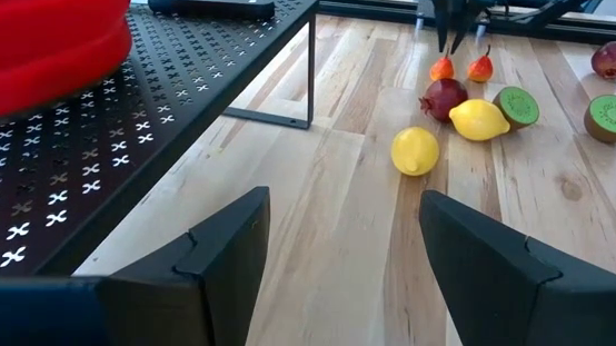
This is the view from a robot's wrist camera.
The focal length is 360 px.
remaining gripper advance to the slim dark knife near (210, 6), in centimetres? 20.8 centimetres
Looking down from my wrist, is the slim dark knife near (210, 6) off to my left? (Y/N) Y
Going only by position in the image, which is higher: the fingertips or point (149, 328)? the fingertips
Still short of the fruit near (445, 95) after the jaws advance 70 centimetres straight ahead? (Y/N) N
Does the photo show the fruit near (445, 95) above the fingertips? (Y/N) Y
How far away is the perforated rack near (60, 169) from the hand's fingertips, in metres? 0.119 metres
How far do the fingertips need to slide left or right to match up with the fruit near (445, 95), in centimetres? 13.2 centimetres right
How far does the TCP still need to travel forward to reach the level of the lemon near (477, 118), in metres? 0.261 metres
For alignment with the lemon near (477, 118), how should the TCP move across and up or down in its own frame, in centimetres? 15.5 centimetres right and 4.1 centimetres down
